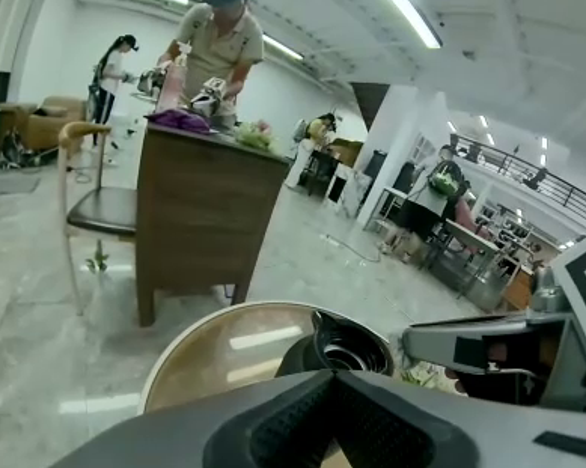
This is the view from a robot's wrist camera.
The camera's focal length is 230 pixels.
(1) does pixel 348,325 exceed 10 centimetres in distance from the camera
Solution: Yes
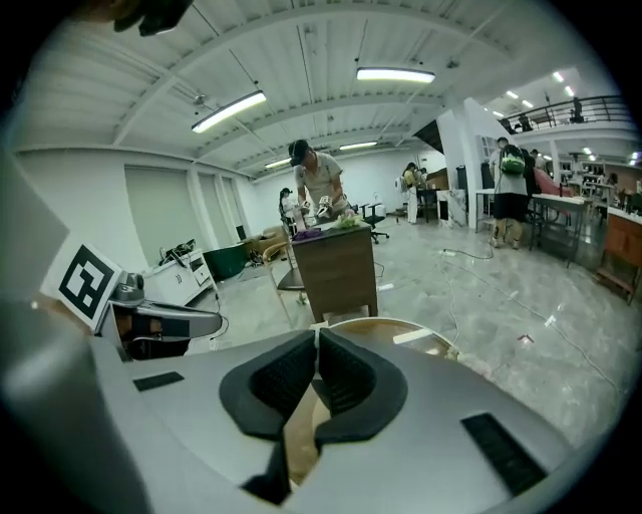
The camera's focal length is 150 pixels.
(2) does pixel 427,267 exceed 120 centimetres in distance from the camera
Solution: Yes
